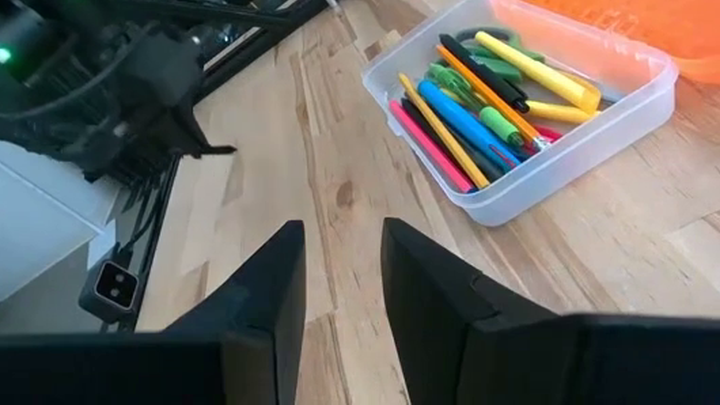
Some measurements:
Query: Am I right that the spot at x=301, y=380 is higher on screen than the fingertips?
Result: No.
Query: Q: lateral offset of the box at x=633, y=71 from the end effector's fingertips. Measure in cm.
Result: Right 17.9 centimeters.
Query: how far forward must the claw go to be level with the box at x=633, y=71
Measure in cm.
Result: Around 15.5 centimeters.
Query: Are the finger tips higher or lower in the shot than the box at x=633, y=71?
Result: Lower.
